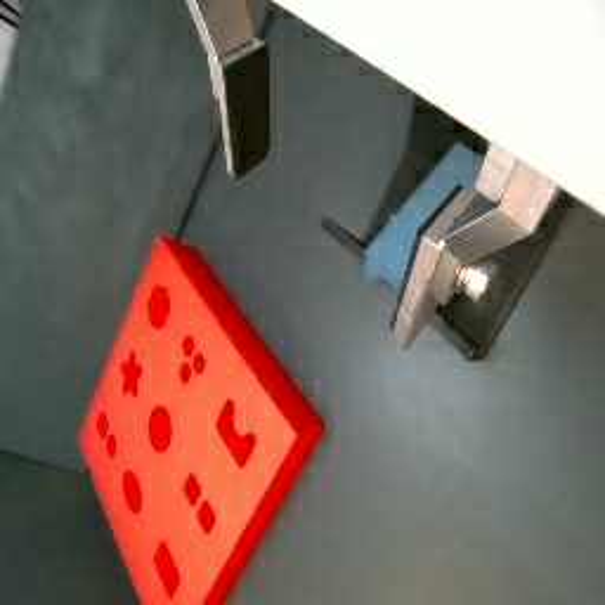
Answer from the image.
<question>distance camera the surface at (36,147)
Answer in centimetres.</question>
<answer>39.9</answer>
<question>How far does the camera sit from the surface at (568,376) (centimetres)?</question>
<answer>24.4</answer>
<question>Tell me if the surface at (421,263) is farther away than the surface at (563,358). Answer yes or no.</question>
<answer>no</answer>
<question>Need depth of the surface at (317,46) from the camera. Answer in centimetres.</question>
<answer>36.8</answer>
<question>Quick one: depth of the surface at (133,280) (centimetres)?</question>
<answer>45.7</answer>
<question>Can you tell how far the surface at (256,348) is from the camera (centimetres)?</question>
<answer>35.7</answer>
